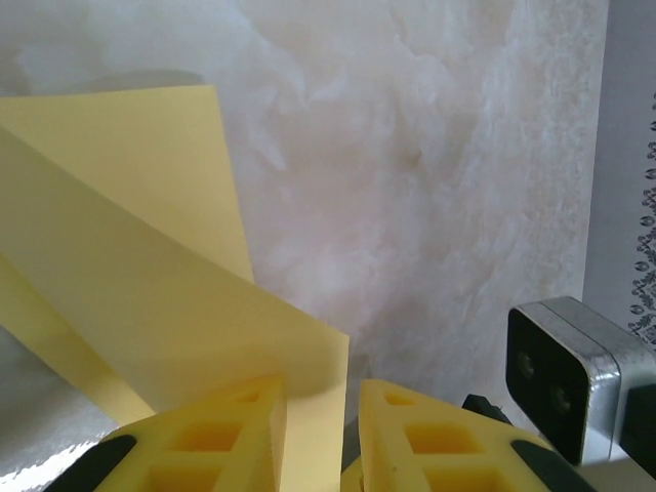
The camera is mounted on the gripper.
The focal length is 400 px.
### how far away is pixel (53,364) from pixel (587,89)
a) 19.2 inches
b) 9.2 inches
a) 19.2 inches

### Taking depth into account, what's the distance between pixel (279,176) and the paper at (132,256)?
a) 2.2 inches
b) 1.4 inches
a) 2.2 inches

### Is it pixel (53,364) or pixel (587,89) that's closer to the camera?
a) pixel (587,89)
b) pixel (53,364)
b) pixel (53,364)

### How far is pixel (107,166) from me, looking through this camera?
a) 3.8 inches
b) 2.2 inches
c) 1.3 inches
a) 3.8 inches

